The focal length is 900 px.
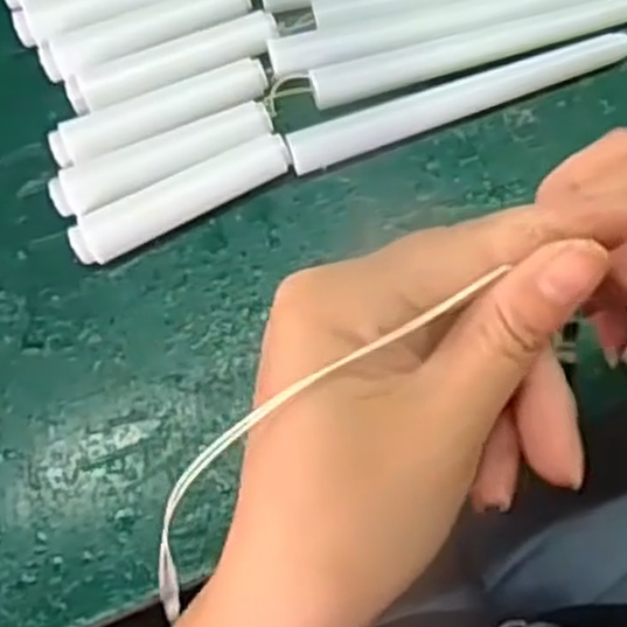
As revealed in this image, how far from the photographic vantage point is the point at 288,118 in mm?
367

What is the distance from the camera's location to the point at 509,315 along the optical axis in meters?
0.195

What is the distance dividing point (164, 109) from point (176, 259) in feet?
0.202

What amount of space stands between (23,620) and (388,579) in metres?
0.182

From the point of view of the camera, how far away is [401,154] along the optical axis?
0.362 meters

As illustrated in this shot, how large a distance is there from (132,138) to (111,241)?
0.140ft

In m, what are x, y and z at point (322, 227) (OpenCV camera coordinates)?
(0.004, -0.036, 0.360)

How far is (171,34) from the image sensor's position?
36.8cm

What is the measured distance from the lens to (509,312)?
0.195m

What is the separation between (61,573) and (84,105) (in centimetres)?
17.5

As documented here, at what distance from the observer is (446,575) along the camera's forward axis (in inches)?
22.33

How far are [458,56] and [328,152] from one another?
69 mm

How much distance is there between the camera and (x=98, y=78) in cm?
36.2

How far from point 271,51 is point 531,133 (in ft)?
0.371

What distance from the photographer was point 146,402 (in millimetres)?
354

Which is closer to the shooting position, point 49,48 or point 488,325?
point 488,325

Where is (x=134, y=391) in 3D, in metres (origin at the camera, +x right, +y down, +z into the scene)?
(-0.067, 0.028, 0.355)

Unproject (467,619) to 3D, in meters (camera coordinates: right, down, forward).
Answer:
(0.091, 0.173, 0.549)

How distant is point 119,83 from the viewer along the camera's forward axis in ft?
1.191
